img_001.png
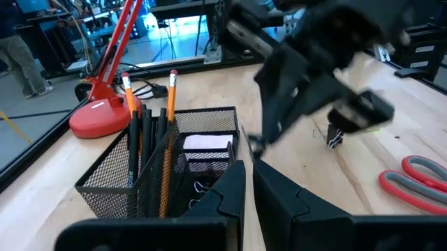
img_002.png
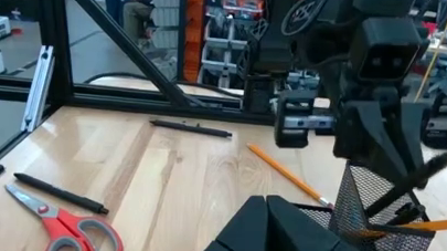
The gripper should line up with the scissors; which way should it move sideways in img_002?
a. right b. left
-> b
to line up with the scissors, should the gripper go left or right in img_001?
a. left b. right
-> b
